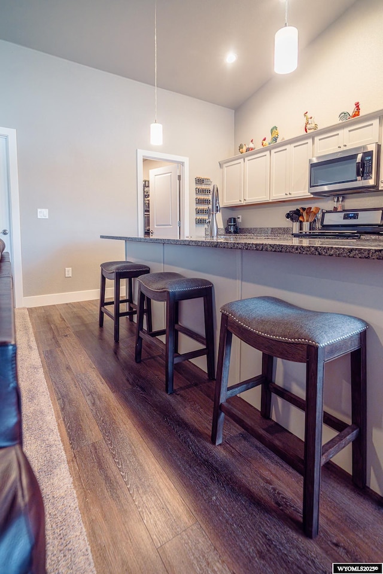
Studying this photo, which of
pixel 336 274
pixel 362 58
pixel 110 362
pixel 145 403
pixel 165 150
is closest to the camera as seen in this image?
pixel 336 274

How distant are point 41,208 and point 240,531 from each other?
3873mm

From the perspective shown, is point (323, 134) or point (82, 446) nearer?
point (82, 446)

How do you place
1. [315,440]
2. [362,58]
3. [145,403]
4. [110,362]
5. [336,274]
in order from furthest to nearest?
[362,58] > [110,362] > [145,403] > [336,274] > [315,440]

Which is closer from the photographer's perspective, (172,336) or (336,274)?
(336,274)

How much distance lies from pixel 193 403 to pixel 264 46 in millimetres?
4327

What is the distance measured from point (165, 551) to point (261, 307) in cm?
83

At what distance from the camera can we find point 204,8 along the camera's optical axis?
10.2 feet

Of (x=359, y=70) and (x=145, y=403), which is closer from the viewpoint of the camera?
(x=145, y=403)

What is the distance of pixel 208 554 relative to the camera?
86 centimetres

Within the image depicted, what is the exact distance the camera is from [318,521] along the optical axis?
0.92m

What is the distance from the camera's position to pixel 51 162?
3.73 metres

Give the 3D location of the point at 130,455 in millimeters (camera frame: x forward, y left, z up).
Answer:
(1253, 259, -711)

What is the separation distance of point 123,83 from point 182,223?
210cm

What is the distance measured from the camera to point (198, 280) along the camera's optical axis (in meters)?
1.77

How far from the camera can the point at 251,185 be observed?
460cm

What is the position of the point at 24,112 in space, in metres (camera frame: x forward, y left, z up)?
(3.50, 1.97, 2.06)

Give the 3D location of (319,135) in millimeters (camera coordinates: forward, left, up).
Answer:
(3621, -1558, 1850)

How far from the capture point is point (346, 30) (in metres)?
3.45

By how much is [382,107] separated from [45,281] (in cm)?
440

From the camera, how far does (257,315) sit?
1.08m

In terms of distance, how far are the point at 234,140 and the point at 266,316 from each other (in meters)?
5.01

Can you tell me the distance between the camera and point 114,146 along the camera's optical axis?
4.14 metres
